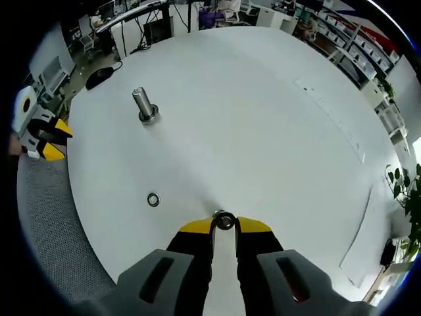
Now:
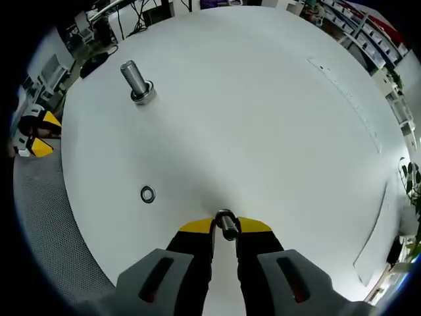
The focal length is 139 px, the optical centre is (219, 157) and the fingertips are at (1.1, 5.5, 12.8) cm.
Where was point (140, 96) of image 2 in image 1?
[147, 118]
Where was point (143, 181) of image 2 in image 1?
[149, 188]
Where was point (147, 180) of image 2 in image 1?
[152, 187]
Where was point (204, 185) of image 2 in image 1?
[201, 191]
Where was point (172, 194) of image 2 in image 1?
[175, 199]
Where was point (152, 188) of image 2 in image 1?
[157, 194]
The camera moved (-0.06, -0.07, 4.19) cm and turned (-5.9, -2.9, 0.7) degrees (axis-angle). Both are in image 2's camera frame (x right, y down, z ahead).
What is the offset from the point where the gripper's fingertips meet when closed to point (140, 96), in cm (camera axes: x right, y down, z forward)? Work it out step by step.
Same point in image 1: (147, 118)
Lens distortion: too large to triangulate
Estimated depth ≈ 15.4 cm
Right of the camera ≈ -10.7 cm
Down from the camera ≈ -8.4 cm
From the fingertips = (right, down, depth) − fingertips = (-10.7, -8.4, 15.4) − (1.1, 5.5, 12.8) = (-11.8, -13.9, 2.6) cm
Would the fingertips close on that exact spot? no
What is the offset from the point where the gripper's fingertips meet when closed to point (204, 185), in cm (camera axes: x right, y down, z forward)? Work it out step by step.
Same point in image 1: (201, 191)
Lens distortion: small
Without the rotation = (201, 191) rotated by (5.9, 2.9, -0.7) degrees = (209, 176)
Shift in y = 176 − 185 = -9 px, too small to triangulate
Estimated depth ≈ 14.3 cm
Right of the camera = (x − centre x) × depth ÷ focal length = (204 − 219) × 14.3 ÷ 139 = -1.5 cm
Down from the camera = (y − centre y) × depth ÷ focal length = (185 − 157) × 14.3 ÷ 139 = 2.9 cm
From the fingertips = (right, down, depth) − fingertips = (-1.5, 2.9, 14.3) − (1.1, 5.5, 12.8) = (-2.6, -2.6, 1.5) cm
Would the fingertips close on that exact spot? no
